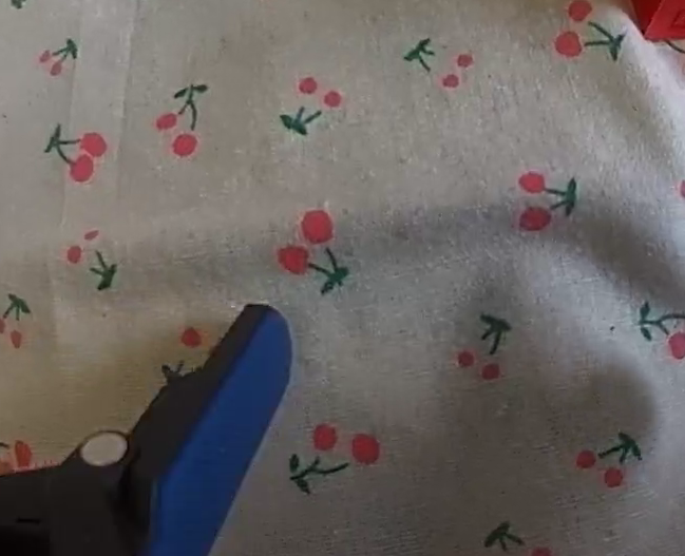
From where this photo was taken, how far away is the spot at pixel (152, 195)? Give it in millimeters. 138 mm.
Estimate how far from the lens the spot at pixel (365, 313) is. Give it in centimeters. The depth is 12.8 cm.
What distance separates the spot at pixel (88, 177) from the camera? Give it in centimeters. About 14.3 cm.
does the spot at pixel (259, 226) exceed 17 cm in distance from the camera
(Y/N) N
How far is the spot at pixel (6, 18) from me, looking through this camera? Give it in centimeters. Around 15.8 cm.
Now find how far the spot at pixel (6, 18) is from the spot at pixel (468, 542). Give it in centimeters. They're about 17.3 cm apart.
